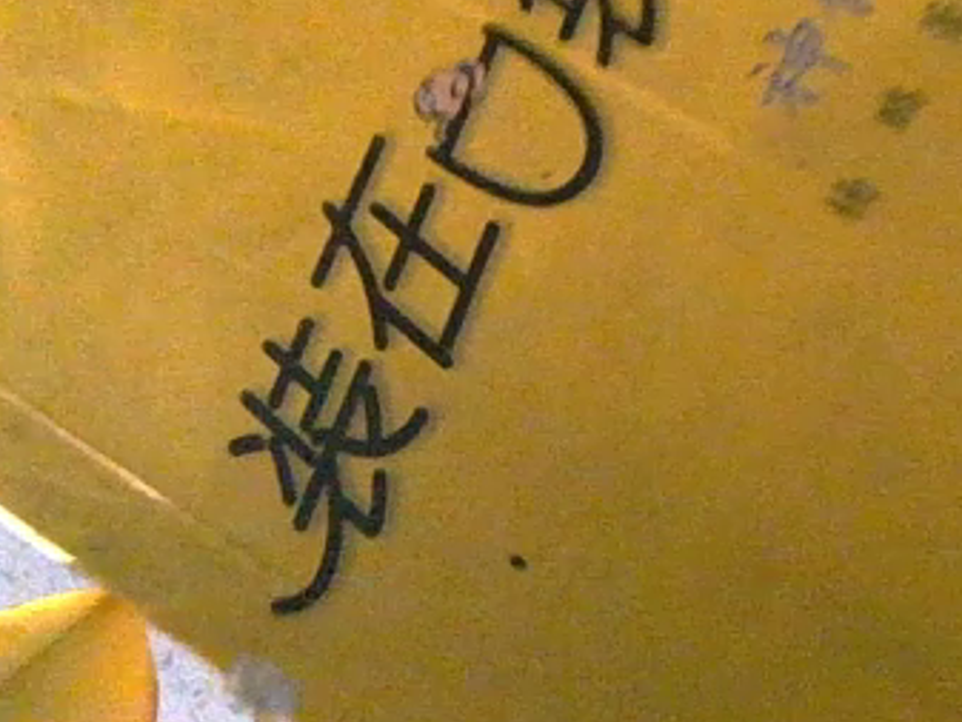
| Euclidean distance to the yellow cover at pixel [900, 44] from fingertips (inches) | 2.1 |
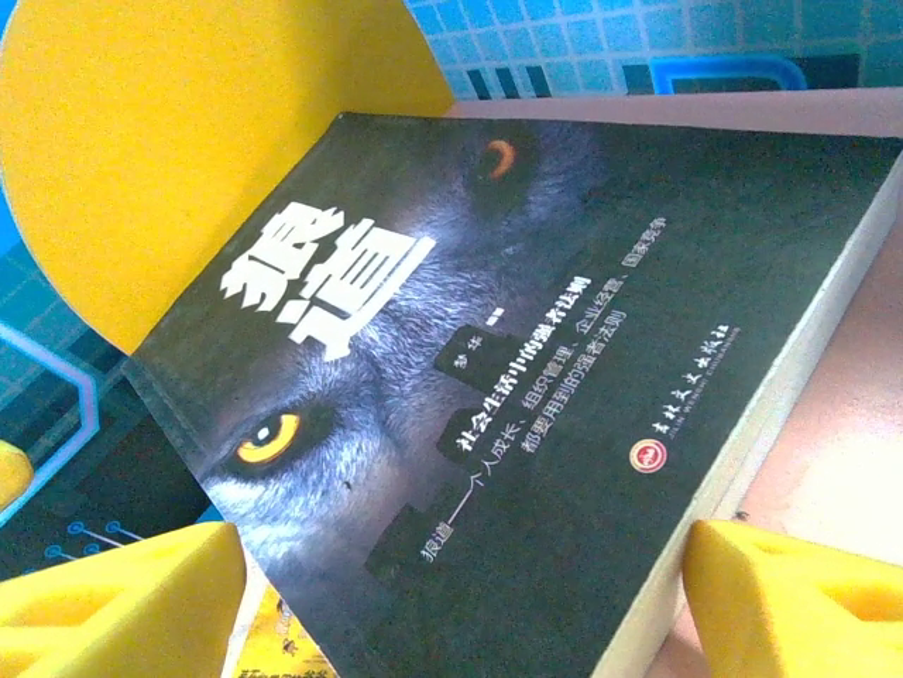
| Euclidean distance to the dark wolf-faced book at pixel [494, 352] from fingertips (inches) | 1.9 |
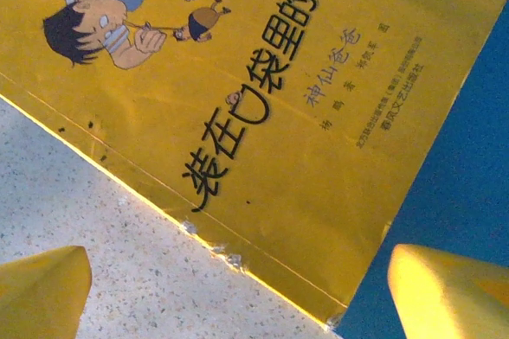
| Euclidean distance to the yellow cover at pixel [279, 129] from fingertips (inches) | 1.8 |
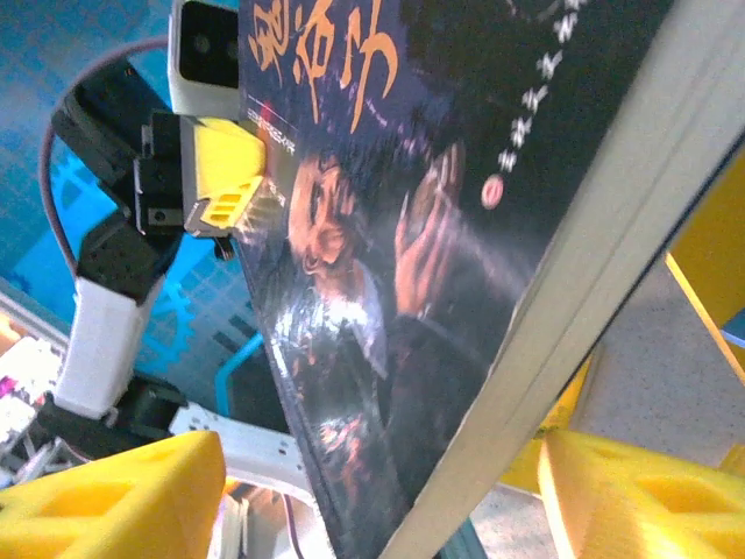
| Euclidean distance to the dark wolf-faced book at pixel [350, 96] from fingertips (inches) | 3.5 |
